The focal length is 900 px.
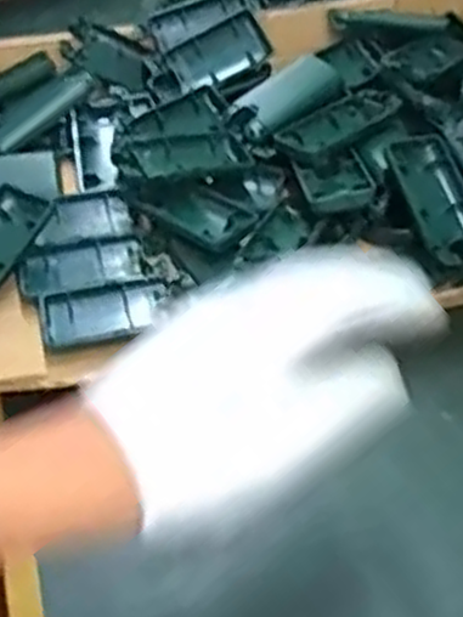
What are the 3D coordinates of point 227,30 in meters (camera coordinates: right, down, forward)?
(-0.003, -0.216, 0.695)

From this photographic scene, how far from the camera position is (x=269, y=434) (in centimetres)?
34.2

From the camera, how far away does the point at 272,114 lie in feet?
2.101

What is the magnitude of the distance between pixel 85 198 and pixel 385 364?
0.330m

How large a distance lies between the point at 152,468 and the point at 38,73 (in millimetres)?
433

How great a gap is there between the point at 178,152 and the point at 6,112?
136mm

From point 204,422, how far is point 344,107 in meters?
0.376

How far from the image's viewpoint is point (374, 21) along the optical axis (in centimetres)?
71.9

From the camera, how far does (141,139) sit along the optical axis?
63.7 cm

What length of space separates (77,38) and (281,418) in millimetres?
448

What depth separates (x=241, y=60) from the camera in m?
0.692

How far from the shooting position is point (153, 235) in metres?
0.604

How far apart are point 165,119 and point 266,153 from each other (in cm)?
8.3

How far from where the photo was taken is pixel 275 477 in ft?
1.111

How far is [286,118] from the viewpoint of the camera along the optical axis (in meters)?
0.639

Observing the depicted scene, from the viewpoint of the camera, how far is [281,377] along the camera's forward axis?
35.1cm

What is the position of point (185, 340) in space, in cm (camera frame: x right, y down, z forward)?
(-1.8, 1.2, 35.5)

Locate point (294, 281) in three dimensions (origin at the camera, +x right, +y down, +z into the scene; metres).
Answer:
(0.026, -0.011, 0.367)
